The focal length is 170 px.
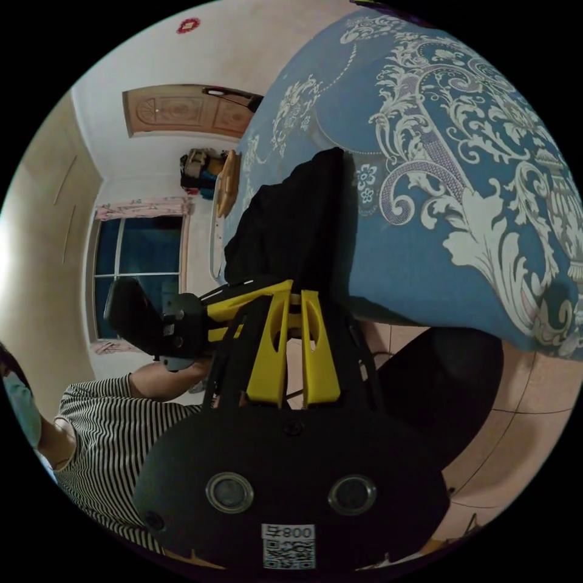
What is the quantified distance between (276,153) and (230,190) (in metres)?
0.847

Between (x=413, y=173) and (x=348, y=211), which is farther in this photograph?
(x=348, y=211)

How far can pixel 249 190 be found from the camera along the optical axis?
1.019 m

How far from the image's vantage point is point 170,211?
13.093 ft

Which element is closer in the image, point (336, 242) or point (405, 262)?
point (405, 262)

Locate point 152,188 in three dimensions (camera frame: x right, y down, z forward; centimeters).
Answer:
(-414.1, -327.1, 349.1)

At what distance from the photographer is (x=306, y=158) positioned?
1.502 feet

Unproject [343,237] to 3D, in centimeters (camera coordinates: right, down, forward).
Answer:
(11.7, -13.2, 35.1)

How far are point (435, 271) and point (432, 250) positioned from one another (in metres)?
0.031

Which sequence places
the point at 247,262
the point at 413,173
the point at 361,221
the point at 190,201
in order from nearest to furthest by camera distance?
the point at 413,173 < the point at 361,221 < the point at 247,262 < the point at 190,201

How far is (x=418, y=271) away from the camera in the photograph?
0.704 feet

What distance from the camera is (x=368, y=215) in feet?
0.949

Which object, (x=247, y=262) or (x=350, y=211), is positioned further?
(x=247, y=262)

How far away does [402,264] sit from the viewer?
0.238 m

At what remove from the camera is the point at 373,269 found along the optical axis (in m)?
0.289

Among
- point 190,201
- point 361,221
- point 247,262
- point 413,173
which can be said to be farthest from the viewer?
point 190,201

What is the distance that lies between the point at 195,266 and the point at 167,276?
1.001 metres

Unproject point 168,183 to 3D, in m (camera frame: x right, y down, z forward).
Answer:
(-3.704, -3.471, 3.700)

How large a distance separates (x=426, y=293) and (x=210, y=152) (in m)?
5.603

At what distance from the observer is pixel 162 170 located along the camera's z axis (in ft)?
10.945

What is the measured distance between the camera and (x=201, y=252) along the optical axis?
458.5 cm

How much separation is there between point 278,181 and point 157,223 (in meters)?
5.571

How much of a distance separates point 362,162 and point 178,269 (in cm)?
554.9
